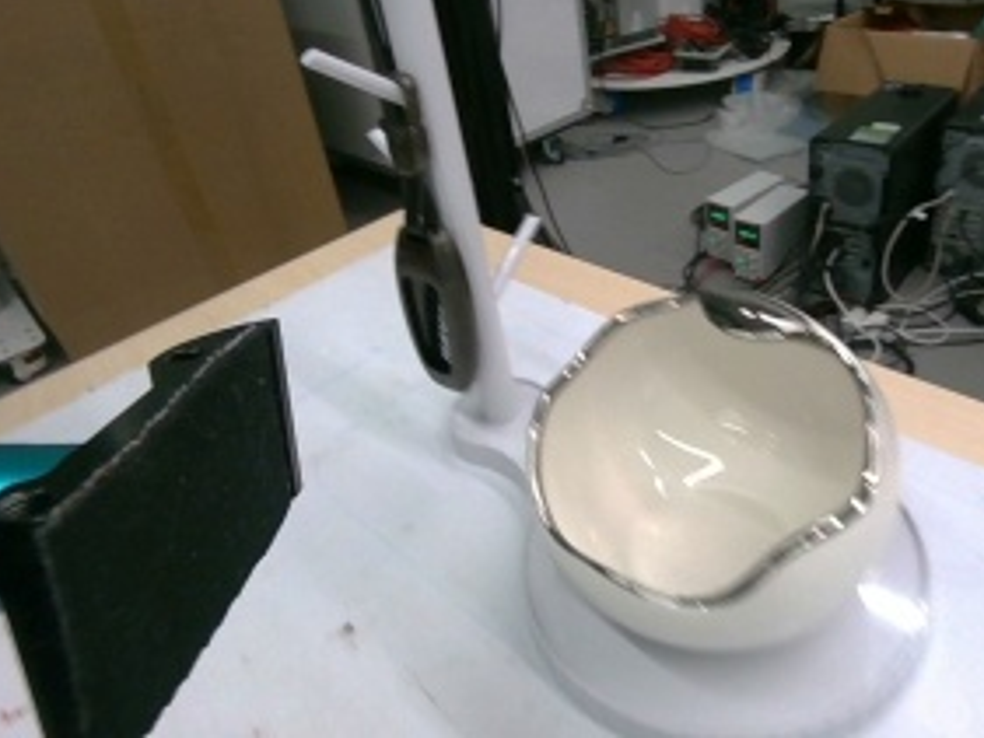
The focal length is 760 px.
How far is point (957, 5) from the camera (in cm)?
245.9
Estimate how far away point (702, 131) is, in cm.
274.7
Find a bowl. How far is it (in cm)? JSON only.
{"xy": [716, 449], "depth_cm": 32.8}
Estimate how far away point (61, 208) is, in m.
1.671
